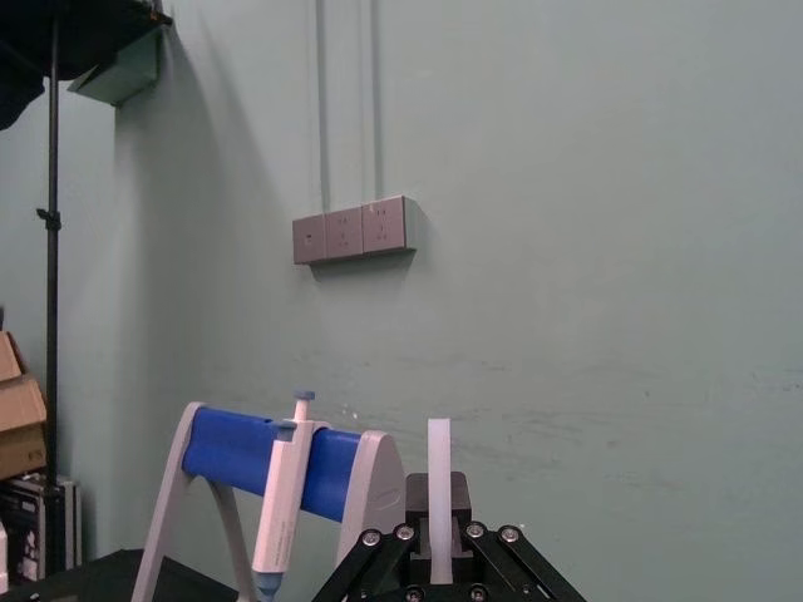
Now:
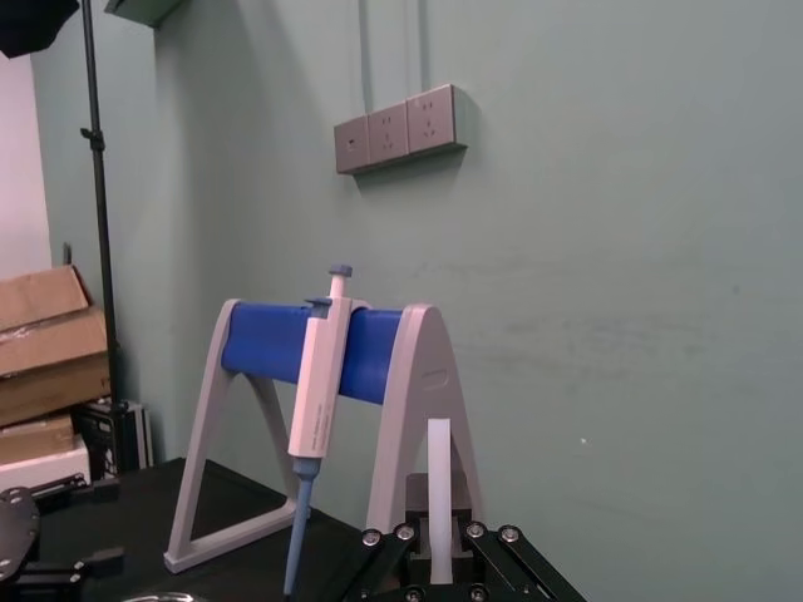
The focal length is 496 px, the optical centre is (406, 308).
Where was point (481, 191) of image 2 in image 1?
[428, 290]
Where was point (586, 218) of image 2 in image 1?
[521, 322]
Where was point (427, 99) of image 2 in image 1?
[380, 206]
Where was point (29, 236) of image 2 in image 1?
out of view
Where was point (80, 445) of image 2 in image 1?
[1, 528]
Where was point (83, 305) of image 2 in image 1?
[16, 374]
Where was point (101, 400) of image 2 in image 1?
[26, 476]
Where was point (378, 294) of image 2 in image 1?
[332, 380]
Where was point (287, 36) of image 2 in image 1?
[250, 132]
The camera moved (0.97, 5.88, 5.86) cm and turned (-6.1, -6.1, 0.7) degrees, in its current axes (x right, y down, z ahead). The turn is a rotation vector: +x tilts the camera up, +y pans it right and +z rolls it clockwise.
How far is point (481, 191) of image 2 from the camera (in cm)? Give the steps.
Match in image 1: (428, 290)
Lens distortion: small
Corrected for the turn = (428, 290) rotated by (6.1, 6.1, -0.7) degrees = (481, 236)
Parallax in y = 236 - 191 = 45 px
Pixels from centre = 236 - 308 = -72 px
Depth = (focal length × move down - pixels from centre × move ahead) / parallax = (496 × 5.88 - (-72) × 5.86) / 45 = (2916.48 - (-421.92)) / 45 = 3338.4 / 45 = 74.2 cm
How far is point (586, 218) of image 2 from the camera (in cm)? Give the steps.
Match in image 1: (521, 322)
Lens distortion: small
Corrected for the turn = (521, 322) rotated by (6.1, 6.1, -0.7) degrees = (579, 267)
Parallax in y = 267 - 218 = 49 px
Pixels from centre = 267 - 308 = -41 px
Depth = (focal length × move down - pixels from centre × move ahead) / parallax = (496 × 5.88 - (-41) × 5.86) / 49 = (2916.48 - (-240.26)) / 49 = 3156.74 / 49 = 64.4 cm
